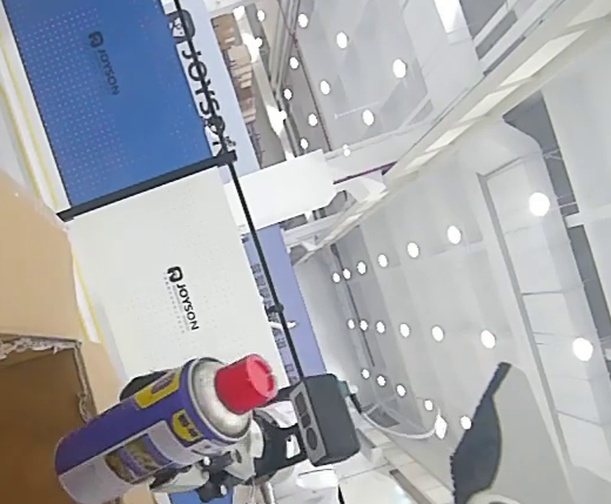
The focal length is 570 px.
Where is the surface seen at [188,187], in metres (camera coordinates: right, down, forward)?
(-0.660, -0.368, 3.224)

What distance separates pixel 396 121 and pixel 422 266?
1743mm

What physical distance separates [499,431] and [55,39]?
3737mm

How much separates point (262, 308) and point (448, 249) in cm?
427.5

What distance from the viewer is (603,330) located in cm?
552.3

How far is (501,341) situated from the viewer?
659.9cm

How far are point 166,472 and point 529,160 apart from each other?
5.952 metres

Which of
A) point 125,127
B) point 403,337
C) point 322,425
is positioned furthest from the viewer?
point 403,337

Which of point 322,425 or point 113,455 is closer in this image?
point 113,455

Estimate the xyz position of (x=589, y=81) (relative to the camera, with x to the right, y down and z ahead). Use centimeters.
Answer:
(228.1, -135.9, 519.4)

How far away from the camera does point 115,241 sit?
125.71 inches

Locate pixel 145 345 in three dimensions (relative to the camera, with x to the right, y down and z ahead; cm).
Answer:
(-92.0, 53.4, 314.9)

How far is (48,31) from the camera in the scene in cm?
328.6

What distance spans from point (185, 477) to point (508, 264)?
20.316ft

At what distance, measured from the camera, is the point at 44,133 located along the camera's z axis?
323.0 cm

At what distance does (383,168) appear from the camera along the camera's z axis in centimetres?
700.3

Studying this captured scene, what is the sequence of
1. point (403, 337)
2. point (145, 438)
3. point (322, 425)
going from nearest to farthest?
point (145, 438), point (322, 425), point (403, 337)

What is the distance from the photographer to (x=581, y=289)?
18.458ft

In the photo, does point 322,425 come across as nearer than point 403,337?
Yes

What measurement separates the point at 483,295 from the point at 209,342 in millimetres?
4391

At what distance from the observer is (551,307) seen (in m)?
5.882

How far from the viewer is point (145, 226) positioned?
3.202 metres
